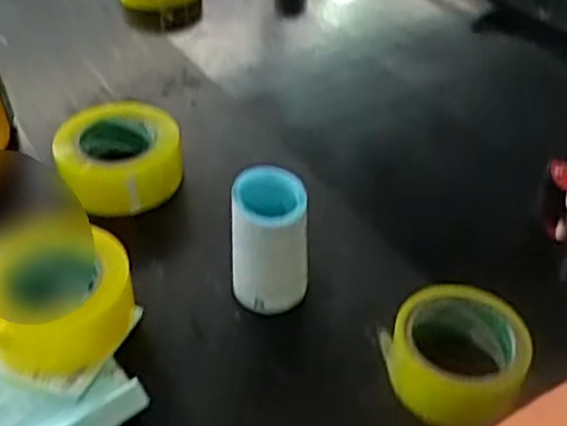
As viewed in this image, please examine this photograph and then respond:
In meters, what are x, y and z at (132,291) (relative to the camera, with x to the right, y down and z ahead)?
(-0.131, 0.068, 0.639)

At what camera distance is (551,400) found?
1.160 ft

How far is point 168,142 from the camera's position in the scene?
2.563 ft

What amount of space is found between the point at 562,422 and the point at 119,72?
0.854m

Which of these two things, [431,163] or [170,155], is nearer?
[170,155]

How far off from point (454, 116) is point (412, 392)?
21.93 inches

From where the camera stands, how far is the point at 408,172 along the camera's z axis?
104.2cm

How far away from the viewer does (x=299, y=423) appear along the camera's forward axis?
0.567 metres

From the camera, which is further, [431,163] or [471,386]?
[431,163]

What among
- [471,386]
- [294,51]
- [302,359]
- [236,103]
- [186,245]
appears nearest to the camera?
[471,386]

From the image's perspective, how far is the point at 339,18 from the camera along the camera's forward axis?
3.852ft

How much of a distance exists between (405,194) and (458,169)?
0.274 feet

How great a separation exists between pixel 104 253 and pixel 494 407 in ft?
1.112

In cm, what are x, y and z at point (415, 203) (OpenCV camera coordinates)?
(18.9, -1.3, 107.1)

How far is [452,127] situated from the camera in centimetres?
103.7

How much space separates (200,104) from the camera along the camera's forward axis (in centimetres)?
91.4

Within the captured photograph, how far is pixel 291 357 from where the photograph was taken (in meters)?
0.622

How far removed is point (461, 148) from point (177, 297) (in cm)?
55.4

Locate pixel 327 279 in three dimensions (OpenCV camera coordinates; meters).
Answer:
(0.039, 0.058, 0.659)

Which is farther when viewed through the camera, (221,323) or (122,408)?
(221,323)

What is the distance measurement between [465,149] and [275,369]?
22.23 inches

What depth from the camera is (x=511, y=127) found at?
1.024m

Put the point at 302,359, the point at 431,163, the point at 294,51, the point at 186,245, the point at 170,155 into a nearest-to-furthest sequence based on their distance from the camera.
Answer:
1. the point at 302,359
2. the point at 186,245
3. the point at 170,155
4. the point at 431,163
5. the point at 294,51
